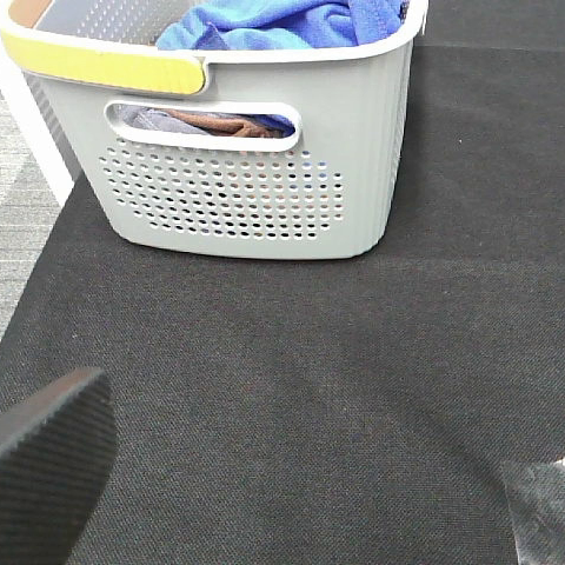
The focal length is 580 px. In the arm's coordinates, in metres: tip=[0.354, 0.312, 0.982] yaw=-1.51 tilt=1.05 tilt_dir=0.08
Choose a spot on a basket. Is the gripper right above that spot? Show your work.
Basket: at (257, 190)
Spot straight below the gripper: below the picture
Error right in the picture ≈ -0.064 m
Error up in the picture ≈ 0.239 m
Picture right, in the arm's axes = (cos(yaw), sin(yaw)) = (cos(-1.51), sin(-1.51)) = (0.061, -0.998)
Picture up, in the arm's axes = (-sin(yaw), cos(yaw)) = (0.998, 0.061)
Move = error right × picture right + error up × picture up = -0.064 × (0.061, -0.998) + 0.239 × (0.998, 0.061) = (0.235, 0.078) m
New position = tip + move = (0.354, 0.312) + (0.235, 0.078) = (0.589, 0.390) m
Length of the move = √(0.235² + 0.078²) = 0.248 m
Lined up (within 0.02 m)? 0.248 ≥ 0.02, so no
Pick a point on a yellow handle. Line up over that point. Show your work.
Yellow handle: at (104, 65)
Spot straight below the gripper: below the picture
Error right in the picture ≈ -0.138 m
Error up in the picture ≈ 0.240 m
Picture right, in the arm's axes = (cos(yaw), sin(yaw)) = (cos(-1.51), sin(-1.51)) = (0.061, -0.998)
Picture up, in the arm's axes = (-sin(yaw), cos(yaw)) = (0.998, 0.061)
Move = error right × picture right + error up × picture up = -0.138 × (0.061, -0.998) + 0.240 × (0.998, 0.061) = (0.231, 0.152) m
New position = tip + move = (0.354, 0.312) + (0.231, 0.152) = (0.585, 0.464) m
Length of the move = √(0.231² + 0.152²) = 0.277 m
Lined up before moving (within 0.02 m)? 0.277 ≥ 0.02, so no
